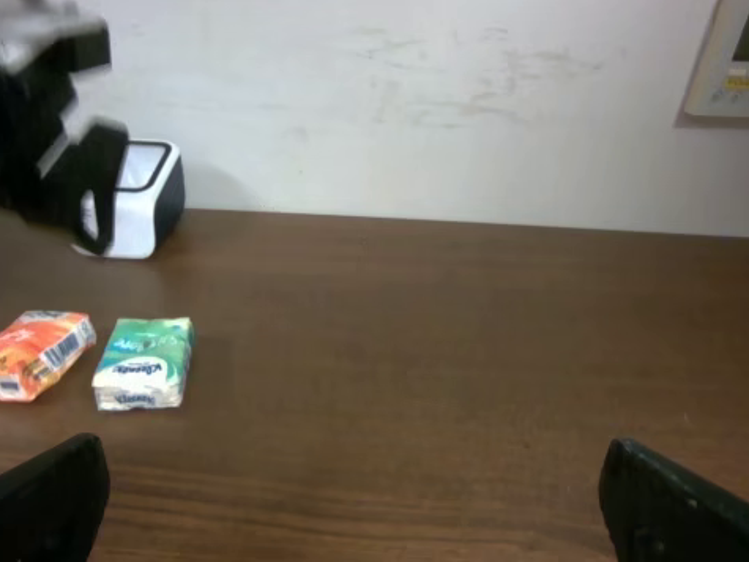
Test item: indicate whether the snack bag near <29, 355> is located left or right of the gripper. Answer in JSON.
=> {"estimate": "left"}
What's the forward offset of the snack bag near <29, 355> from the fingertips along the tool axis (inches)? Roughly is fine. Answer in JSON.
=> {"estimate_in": 8}
